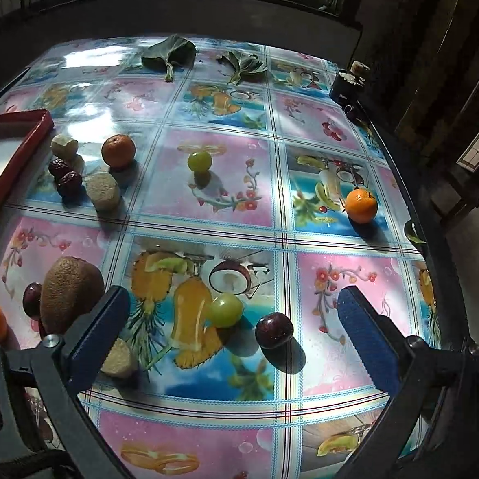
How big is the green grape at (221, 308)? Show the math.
Actual size: about 2.4 cm
Endpoints: (212, 299), (236, 323)
Size in the image = sqrt((236 - 212)^2 + (323 - 299)^2) = 34 px
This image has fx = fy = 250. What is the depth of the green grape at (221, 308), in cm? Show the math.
Distance from the camera = focal length * actual size / size in the image = 250 * 2.4 / 34 = 17.6 cm
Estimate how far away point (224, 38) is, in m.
0.49
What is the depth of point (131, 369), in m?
0.13
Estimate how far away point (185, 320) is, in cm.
17.2
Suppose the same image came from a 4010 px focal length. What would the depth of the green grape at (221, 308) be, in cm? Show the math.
Distance from the camera = focal length * actual size / size in the image = 4010 * 2.4 / 34 = 283.1 cm
